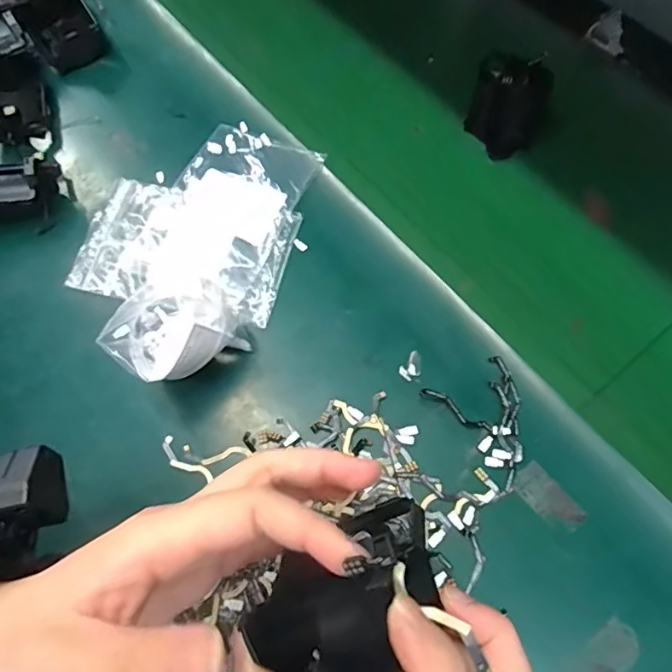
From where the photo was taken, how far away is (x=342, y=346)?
0.355m

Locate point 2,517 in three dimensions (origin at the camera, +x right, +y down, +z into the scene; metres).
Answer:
(-0.130, 0.071, 0.207)

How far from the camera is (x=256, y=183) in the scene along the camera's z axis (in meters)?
0.407

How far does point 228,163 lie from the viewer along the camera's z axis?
420mm

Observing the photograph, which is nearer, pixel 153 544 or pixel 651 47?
pixel 153 544

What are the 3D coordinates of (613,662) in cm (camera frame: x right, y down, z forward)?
(14.7, 17.3, 27.1)

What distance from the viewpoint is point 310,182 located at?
0.406 metres

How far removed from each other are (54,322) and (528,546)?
0.343m

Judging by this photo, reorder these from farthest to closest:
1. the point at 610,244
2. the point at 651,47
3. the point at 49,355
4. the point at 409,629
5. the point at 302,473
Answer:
the point at 651,47, the point at 610,244, the point at 49,355, the point at 302,473, the point at 409,629

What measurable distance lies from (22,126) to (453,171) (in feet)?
1.170

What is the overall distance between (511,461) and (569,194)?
0.239 metres

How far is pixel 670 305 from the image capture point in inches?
14.57

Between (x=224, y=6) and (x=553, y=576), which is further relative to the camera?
(x=224, y=6)

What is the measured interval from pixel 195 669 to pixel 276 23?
1.875ft

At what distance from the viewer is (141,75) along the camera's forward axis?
1.549ft

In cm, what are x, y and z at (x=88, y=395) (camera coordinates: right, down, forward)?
(-16.5, 4.0, 35.4)

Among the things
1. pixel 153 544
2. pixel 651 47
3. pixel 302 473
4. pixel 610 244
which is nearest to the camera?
pixel 153 544

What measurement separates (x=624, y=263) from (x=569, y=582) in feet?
0.781

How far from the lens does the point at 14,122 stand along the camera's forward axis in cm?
43.1

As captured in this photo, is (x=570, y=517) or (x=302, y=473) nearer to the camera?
(x=302, y=473)

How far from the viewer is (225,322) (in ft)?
1.071

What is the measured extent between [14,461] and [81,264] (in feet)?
0.671

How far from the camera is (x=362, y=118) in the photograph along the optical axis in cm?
48.9
